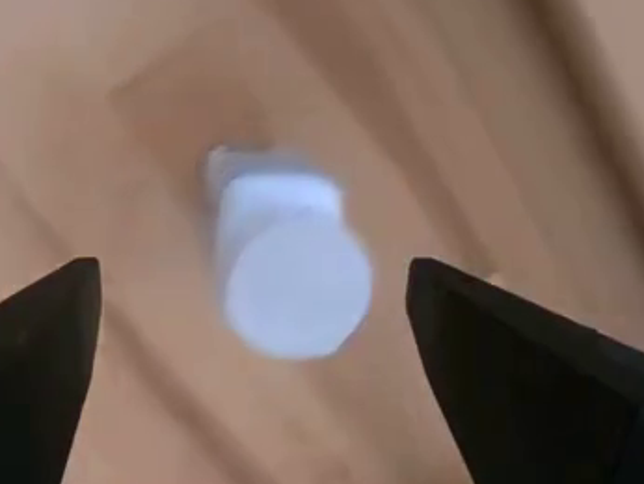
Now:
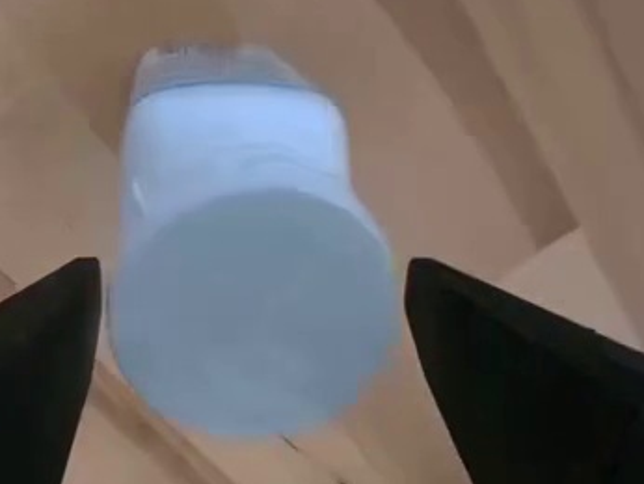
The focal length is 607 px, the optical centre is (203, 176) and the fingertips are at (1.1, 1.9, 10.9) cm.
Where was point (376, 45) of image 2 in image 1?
[356, 144]
